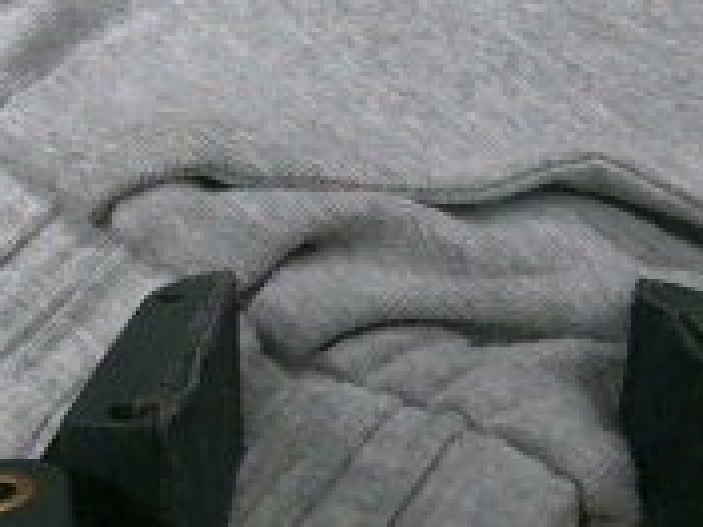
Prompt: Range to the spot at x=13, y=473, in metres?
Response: The camera is 0.067 m from the spot at x=13, y=473.

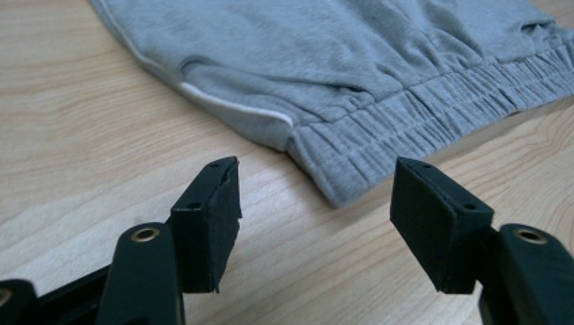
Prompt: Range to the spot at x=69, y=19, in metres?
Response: The camera is 0.172 m from the spot at x=69, y=19.

